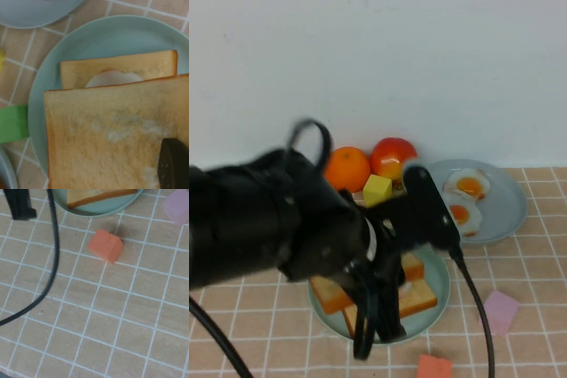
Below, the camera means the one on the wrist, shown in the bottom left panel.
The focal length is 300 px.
- How wide should I open the fingers to get around the orange-red block located at (x=106, y=245)?
- 4.8 cm
